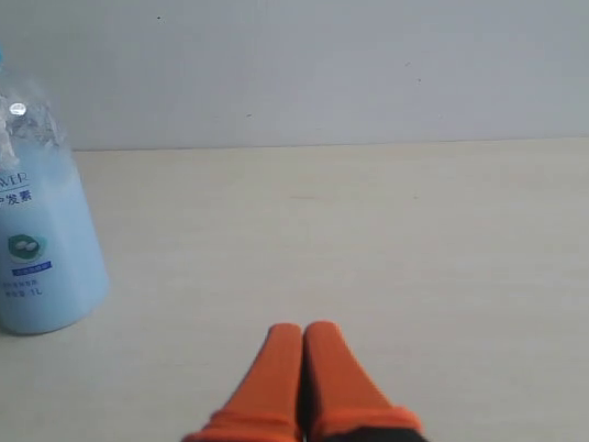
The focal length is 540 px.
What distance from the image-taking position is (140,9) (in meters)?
0.625

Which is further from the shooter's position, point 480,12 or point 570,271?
point 480,12

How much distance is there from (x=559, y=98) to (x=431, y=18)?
18.2cm

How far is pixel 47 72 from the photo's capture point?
67.0cm

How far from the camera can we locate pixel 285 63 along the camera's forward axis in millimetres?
643

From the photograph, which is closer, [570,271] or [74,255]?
[74,255]

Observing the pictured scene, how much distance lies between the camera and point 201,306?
0.436 metres

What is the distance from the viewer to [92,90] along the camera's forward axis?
2.229 ft

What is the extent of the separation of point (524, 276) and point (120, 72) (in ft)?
1.675

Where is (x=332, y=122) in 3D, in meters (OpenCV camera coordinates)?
(0.047, -0.123, 0.676)

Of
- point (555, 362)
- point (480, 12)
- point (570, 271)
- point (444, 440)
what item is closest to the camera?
point (444, 440)

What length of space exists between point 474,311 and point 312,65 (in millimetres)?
359

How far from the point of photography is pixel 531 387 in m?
0.349

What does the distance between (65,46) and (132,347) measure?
1.387 feet

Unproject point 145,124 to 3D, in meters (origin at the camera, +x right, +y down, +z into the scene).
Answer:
(-0.191, -0.124, 0.698)

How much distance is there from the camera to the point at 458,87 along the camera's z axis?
63.5 centimetres

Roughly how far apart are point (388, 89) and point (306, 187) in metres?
0.162

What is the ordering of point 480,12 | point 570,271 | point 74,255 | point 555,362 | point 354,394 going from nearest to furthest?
1. point 354,394
2. point 555,362
3. point 74,255
4. point 570,271
5. point 480,12

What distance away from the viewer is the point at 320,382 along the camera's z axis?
0.296 ft

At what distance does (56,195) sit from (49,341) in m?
0.114

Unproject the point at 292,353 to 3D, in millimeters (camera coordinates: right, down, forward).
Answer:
(0, 24, 100)

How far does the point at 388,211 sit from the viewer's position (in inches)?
21.44

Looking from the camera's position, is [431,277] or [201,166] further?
[201,166]
